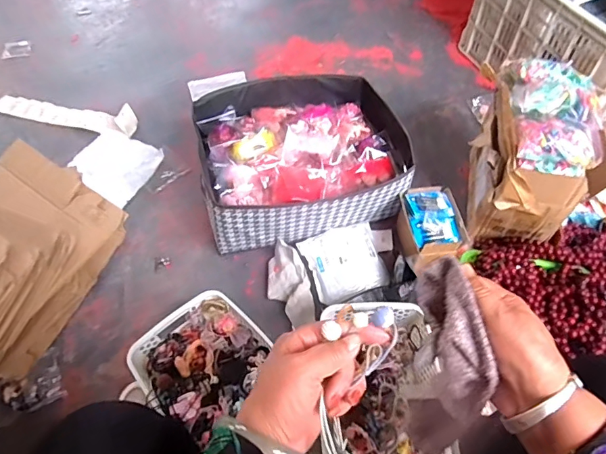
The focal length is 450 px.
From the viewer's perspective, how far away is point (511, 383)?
0.33 meters

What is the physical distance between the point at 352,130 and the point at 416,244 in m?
0.32

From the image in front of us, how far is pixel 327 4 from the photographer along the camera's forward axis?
154.3 centimetres

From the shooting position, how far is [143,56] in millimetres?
1389

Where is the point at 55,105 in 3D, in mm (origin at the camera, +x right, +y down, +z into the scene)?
(-654, -322, 1222)

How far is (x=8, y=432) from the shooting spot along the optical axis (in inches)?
29.17

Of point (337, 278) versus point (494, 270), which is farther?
point (337, 278)

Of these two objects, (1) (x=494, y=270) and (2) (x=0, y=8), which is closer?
(1) (x=494, y=270)

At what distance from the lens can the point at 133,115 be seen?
116.1 cm

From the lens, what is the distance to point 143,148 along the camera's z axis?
1.14 metres

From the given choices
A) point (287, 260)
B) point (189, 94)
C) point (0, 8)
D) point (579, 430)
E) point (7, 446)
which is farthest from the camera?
point (0, 8)

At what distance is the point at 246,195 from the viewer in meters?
0.90

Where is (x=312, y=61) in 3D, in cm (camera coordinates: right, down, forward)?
(2.9, -51.1, 138.5)

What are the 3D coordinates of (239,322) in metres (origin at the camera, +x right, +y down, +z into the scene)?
(-0.113, 0.169, 0.802)

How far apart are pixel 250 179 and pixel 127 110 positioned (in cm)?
44.7

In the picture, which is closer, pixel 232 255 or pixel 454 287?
pixel 454 287

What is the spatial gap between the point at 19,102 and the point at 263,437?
1264 millimetres

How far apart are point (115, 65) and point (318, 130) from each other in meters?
0.73

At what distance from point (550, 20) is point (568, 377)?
1.05 meters

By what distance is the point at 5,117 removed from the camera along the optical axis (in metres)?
1.19

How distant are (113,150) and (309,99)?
50.2 cm

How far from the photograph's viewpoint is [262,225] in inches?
34.62

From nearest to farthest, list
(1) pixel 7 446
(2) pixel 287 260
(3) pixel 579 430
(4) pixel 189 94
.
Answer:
1. (3) pixel 579 430
2. (1) pixel 7 446
3. (2) pixel 287 260
4. (4) pixel 189 94
